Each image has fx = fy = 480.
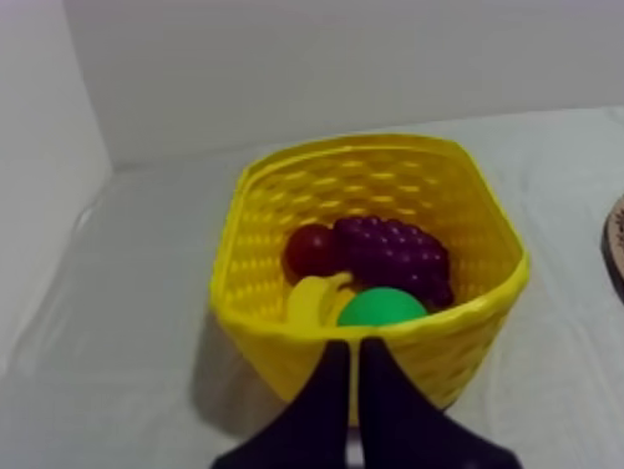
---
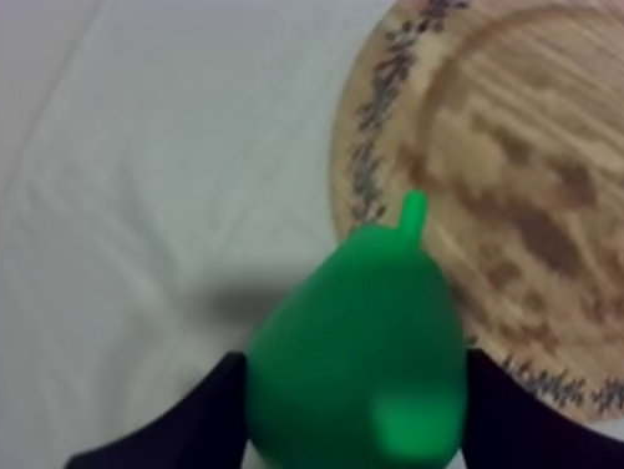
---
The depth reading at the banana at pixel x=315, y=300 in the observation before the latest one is 36.6 cm.
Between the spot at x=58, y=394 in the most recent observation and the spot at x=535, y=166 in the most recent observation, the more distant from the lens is the spot at x=58, y=394 in the most recent observation.
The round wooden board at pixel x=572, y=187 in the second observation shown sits 26.6 cm from the camera.
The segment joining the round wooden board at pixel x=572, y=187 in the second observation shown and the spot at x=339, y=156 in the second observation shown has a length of 15.0 cm.
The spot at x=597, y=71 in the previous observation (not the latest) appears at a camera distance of 61.1 cm.
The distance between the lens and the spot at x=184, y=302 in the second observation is 34.6 cm.
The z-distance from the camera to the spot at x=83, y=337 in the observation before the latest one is 42.2 cm.
